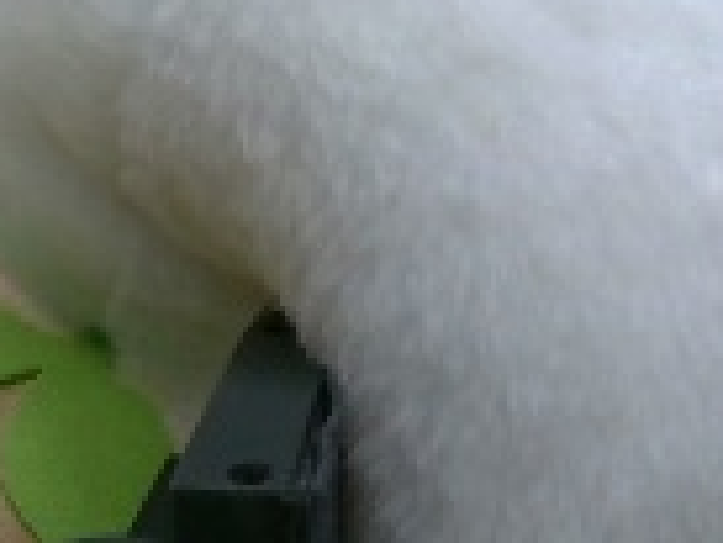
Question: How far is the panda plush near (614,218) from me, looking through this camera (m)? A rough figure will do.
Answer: around 0.08 m

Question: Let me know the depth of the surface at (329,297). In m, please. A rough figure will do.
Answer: around 0.08 m

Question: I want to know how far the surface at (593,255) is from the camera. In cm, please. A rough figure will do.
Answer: around 8 cm

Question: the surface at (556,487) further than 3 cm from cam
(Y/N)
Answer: Y

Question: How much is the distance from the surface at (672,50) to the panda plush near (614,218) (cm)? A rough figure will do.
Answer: around 2 cm

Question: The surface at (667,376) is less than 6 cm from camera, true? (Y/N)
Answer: N

